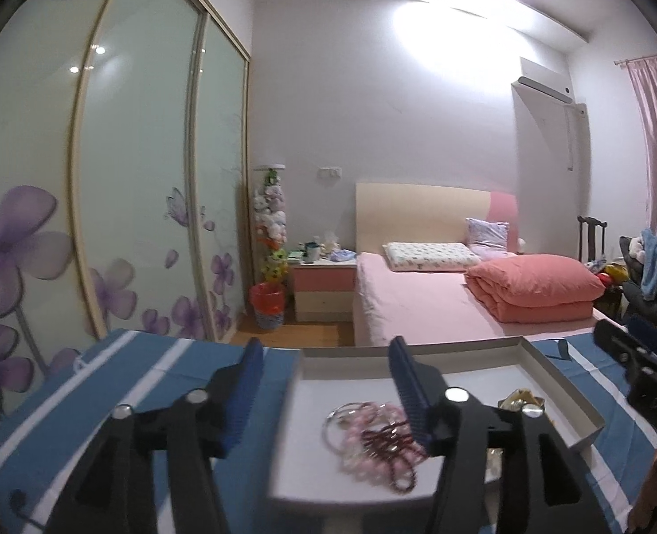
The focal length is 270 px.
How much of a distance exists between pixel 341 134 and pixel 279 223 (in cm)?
86.2

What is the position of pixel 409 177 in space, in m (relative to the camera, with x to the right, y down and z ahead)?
(0.645, -0.717, 2.036)

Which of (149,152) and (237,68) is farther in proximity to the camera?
(237,68)

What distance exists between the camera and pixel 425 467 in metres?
0.179

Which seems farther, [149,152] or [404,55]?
[404,55]

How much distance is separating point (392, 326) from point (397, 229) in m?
1.169

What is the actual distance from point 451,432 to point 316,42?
8.597 feet

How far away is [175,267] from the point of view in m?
1.192

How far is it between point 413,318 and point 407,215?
113.5 centimetres

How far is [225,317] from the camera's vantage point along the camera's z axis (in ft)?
5.591

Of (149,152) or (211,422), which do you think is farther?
(149,152)

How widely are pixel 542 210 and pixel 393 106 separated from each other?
171.2cm

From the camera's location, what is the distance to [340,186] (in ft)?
6.834

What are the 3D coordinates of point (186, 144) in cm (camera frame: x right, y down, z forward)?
(-74.5, -65.4, 119.6)

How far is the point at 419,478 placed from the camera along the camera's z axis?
16.9cm

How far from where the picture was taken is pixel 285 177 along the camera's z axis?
2.083 meters

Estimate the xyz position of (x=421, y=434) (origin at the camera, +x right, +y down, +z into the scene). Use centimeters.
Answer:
(3.0, 5.3, 7.1)

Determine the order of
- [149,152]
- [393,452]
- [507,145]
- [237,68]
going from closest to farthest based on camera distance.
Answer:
[393,452]
[149,152]
[237,68]
[507,145]

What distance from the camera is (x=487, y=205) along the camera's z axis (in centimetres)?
197.1

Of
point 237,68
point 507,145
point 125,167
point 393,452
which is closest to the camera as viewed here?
point 393,452

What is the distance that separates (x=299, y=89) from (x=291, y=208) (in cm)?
102.3

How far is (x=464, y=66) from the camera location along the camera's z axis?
1.728 meters

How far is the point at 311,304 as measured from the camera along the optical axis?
1956 mm
